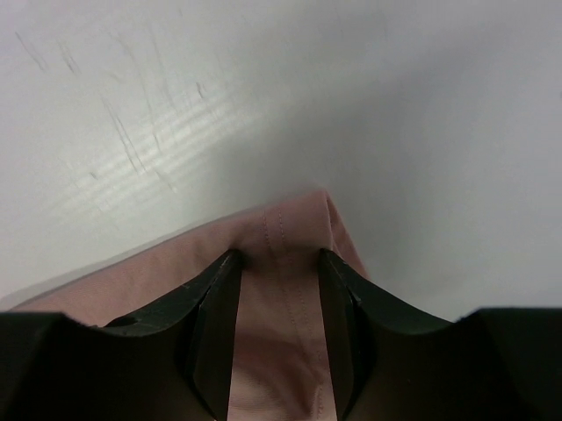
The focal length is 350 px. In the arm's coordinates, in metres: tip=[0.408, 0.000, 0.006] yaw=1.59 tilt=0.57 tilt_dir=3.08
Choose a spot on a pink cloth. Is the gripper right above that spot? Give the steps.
Pink cloth: at (282, 381)
Where the gripper would land: (277, 255)
Offset right in the image ≈ 0.002 m
Offset up in the image ≈ -0.069 m
Image right, in the arm's axes = (cos(yaw), sin(yaw)) = (cos(1.59), sin(1.59)) = (-0.019, 1.000)
Image up, in the arm's axes = (-sin(yaw), cos(yaw)) = (-1.000, -0.019)
Move = offset right · image right + offset up · image up = 0.002 · (-0.019, 1.000) + (-0.069) · (-1.000, -0.019) = (0.069, 0.003) m
Goal = tip + move = (0.408, 0.000) + (0.069, 0.003) = (0.477, 0.003) m
Distance to move = √(0.069² + 0.003²) = 0.069 m
Lined up (within 0.02 m)? 0.069 ≥ 0.02, so no
